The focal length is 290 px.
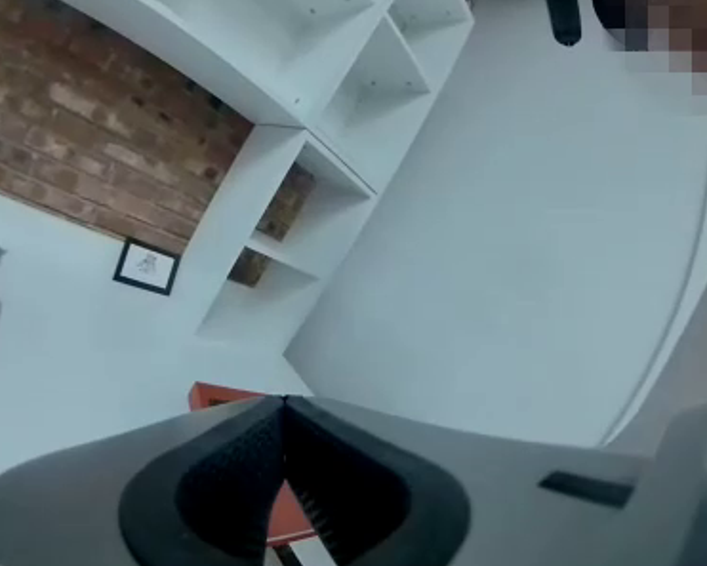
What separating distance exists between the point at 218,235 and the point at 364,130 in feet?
1.727

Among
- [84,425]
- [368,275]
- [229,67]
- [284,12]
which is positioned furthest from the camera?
[368,275]

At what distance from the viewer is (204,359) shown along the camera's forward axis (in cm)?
53.7

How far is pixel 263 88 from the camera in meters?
0.409

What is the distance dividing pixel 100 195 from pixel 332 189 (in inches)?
24.86

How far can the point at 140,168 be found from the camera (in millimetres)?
545

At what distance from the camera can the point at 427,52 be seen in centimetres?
73.9

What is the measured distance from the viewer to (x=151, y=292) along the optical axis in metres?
0.601

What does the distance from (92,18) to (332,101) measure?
667 millimetres

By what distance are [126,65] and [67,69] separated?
0.449 ft

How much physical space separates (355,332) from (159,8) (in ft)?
3.384

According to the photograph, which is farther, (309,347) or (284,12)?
(309,347)

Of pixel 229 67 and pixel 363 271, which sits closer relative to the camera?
pixel 229 67

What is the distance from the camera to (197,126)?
59.6 cm

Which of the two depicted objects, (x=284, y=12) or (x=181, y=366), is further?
(x=284, y=12)

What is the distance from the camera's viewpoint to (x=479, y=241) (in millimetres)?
905

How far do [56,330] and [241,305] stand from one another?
53.1 centimetres

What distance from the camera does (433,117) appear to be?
43.08 inches

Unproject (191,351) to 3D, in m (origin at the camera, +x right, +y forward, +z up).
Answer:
(-0.324, 0.525, -0.149)

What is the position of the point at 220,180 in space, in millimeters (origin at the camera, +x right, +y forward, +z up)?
(-365, 714, 290)

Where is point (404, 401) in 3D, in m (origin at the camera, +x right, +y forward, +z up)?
(0.169, 0.904, -0.369)

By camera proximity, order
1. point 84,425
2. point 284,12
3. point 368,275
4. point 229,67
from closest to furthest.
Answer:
point 84,425
point 229,67
point 284,12
point 368,275

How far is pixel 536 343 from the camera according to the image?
0.754 meters
